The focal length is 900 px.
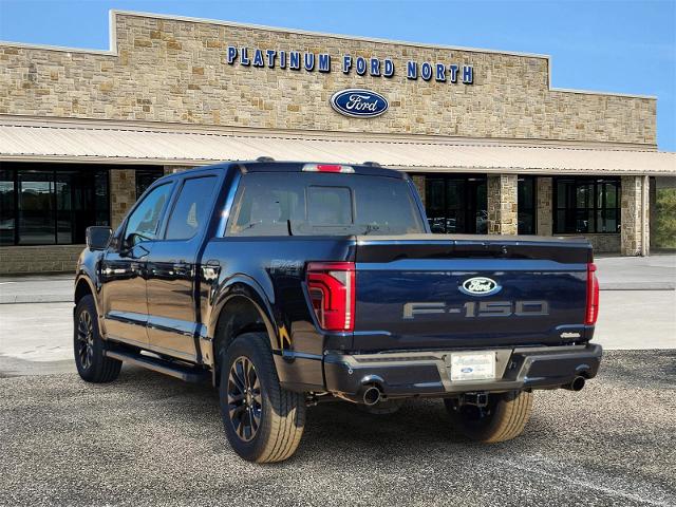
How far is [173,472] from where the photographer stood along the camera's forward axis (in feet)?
18.5

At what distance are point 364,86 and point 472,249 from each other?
25996 mm

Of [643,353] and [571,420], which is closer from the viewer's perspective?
[571,420]

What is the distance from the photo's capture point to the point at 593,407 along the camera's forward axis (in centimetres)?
768

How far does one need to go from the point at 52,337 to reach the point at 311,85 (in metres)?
18.9

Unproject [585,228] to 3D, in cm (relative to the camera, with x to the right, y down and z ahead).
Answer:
(991, -99, 3619)

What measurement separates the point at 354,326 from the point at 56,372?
5.54 m

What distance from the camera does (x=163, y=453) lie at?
612cm

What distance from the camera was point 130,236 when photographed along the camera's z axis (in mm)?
7988

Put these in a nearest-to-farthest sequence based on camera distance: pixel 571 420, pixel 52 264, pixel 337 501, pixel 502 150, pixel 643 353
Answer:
1. pixel 337 501
2. pixel 571 420
3. pixel 643 353
4. pixel 52 264
5. pixel 502 150

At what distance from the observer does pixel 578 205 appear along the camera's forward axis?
36000mm

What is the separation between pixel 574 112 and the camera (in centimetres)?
3484

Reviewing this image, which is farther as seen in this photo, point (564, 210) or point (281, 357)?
point (564, 210)

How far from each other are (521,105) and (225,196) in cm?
2868

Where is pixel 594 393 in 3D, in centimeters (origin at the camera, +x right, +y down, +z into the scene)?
(234, 128, 828)

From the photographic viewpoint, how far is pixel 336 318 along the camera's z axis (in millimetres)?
5109

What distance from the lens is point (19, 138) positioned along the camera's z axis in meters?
23.6

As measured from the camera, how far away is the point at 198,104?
28.0 m

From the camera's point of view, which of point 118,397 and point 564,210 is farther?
point 564,210

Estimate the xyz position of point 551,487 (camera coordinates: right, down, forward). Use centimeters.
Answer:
(126, 138, 532)

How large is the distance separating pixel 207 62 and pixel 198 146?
12.0 ft

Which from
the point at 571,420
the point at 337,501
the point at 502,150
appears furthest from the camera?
the point at 502,150

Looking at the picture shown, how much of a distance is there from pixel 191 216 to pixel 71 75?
20.7 meters
